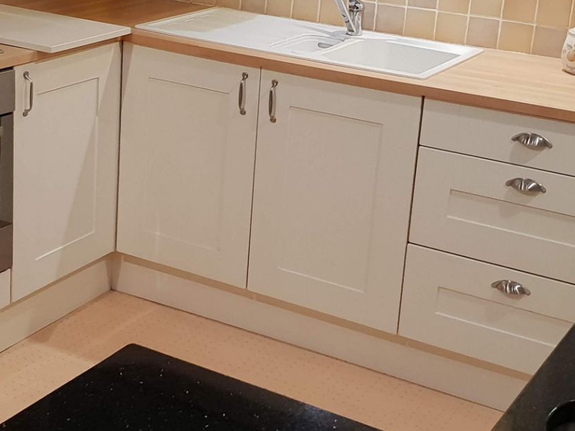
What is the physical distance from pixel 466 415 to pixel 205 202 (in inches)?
39.9

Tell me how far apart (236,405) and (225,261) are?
2.14 m

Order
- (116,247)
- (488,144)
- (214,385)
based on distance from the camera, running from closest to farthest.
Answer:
(214,385), (488,144), (116,247)

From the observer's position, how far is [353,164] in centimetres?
318

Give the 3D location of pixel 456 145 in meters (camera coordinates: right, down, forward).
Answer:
(0.46, -0.19, 3.03)

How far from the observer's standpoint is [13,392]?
310 cm

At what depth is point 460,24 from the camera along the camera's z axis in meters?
3.48

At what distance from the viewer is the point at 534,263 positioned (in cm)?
304

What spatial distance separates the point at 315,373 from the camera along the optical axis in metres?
3.36

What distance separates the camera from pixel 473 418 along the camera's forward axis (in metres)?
3.19

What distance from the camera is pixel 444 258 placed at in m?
3.14

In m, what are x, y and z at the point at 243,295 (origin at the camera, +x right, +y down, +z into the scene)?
(-0.14, 0.26, 3.56)

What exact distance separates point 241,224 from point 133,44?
0.66m

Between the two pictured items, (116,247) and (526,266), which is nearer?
(526,266)

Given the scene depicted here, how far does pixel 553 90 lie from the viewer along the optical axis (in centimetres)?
302

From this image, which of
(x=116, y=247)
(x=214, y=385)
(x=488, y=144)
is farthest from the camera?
(x=116, y=247)

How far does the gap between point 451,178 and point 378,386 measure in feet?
2.26

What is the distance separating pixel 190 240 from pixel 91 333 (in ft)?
1.42

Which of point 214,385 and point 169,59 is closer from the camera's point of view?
point 214,385

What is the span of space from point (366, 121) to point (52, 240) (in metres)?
1.02

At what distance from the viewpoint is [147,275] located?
3.72 meters

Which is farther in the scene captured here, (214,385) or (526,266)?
(526,266)

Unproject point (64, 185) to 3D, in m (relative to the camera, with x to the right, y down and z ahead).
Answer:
(-0.68, -0.09, 3.32)
